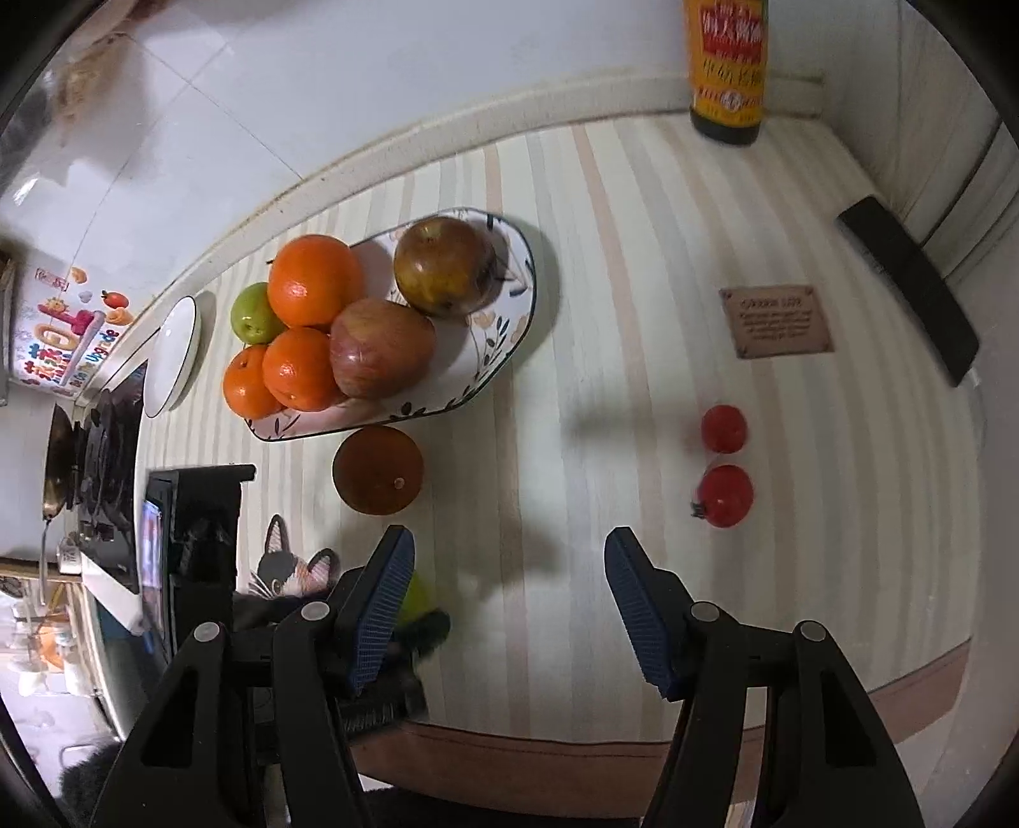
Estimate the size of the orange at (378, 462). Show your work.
Actual size: about 5.1 cm
Edge pixels: (372, 515), (383, 426)
Size in pixels = sqrt((383 - 372)^2 + (515 - 426)^2) = 90 px
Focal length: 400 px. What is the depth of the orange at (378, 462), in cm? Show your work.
Depth = focal length * actual size / size in pixels = 400 * 5.1 / 90 = 22.7 cm
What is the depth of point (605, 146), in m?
0.256
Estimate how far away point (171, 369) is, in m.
0.397
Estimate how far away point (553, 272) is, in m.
0.247
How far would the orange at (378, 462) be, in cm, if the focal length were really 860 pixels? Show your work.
Depth = focal length * actual size / size in pixels = 860 * 5.1 / 90 = 48.7 cm
